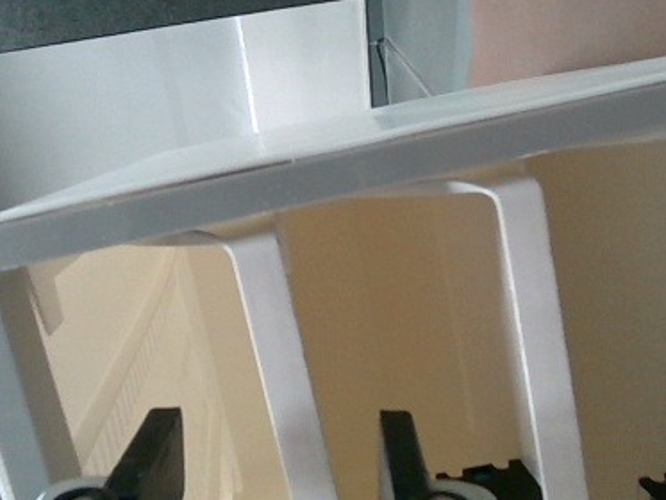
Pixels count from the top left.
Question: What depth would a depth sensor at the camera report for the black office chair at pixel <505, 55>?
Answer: I don't see the black office chair anywhere in the frame.

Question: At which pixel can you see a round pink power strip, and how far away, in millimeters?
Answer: The camera can't see the round pink power strip from here.

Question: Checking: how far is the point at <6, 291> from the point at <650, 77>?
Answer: About 161 mm

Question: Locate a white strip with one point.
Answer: <281, 363>

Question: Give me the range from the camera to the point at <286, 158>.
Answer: About 157 mm

